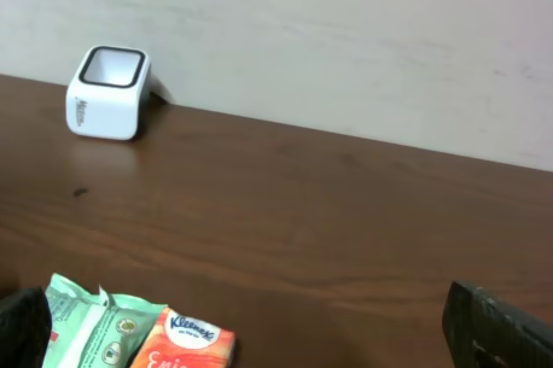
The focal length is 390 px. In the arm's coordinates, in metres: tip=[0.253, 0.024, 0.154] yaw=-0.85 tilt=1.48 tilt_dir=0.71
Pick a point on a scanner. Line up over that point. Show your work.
Scanner: at (108, 91)
Going straight down, the gripper lands: below the image
Gap right in the image ≈ -0.155 m
Gap up in the image ≈ 0.390 m
Image right, in the arm's axes = (cos(yaw), sin(yaw)) = (cos(-0.85), sin(-0.85)) = (0.660, -0.751)
Image up, in the arm's axes = (-sin(yaw), cos(yaw)) = (0.751, 0.660)
Move = gap right * image right + gap up * image up = -0.155 * (0.660, -0.751) + 0.390 * (0.751, 0.660) = (0.191, 0.374) m
New position = tip + move = (0.253, 0.024) + (0.191, 0.374) = (0.444, 0.398) m
Distance to move = sqrt(0.191^2 + 0.374^2) = 0.420 m
Lined up before moving (within 0.02 m)? 0.420 >= 0.02, so no
